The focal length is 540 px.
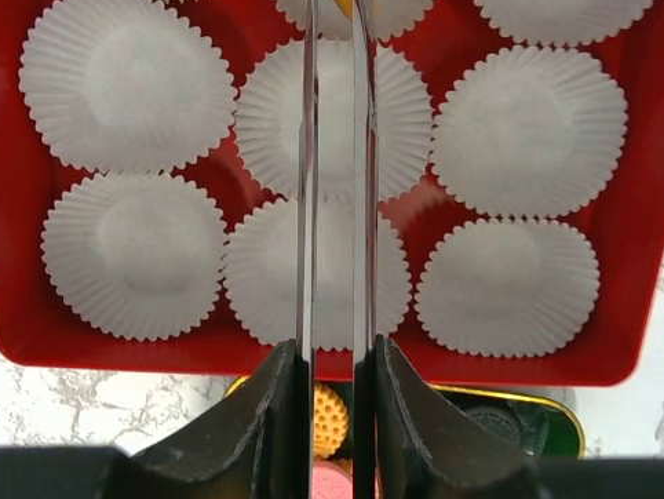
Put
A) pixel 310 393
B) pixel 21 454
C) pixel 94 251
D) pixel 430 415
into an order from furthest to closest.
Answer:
1. pixel 94 251
2. pixel 310 393
3. pixel 430 415
4. pixel 21 454

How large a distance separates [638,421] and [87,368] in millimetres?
277

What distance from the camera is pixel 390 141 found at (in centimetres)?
21.9

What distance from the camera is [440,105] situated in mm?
214

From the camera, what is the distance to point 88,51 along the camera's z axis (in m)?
0.209

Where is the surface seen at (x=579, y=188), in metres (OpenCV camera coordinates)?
(0.104, -0.026, 0.227)

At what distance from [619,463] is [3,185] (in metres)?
0.217

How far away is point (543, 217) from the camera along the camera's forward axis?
0.737 feet

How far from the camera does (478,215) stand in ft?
0.773

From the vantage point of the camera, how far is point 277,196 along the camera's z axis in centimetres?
23.2

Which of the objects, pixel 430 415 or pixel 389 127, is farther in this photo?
pixel 389 127

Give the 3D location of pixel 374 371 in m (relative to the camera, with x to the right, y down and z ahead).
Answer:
(0.010, 0.029, 0.127)

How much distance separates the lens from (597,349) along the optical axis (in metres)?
0.228

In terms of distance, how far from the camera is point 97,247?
230 mm

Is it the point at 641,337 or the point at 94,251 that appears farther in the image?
the point at 94,251

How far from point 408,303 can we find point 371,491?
0.124 m

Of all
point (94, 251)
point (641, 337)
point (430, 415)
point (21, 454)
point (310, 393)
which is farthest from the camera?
point (94, 251)

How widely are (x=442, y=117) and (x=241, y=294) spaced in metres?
0.110

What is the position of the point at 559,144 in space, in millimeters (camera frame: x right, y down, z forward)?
(97, -44, 229)

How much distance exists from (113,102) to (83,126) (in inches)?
0.60

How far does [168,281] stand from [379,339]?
0.406ft

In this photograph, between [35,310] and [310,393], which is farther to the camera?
[35,310]

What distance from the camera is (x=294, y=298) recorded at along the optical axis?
0.240 m
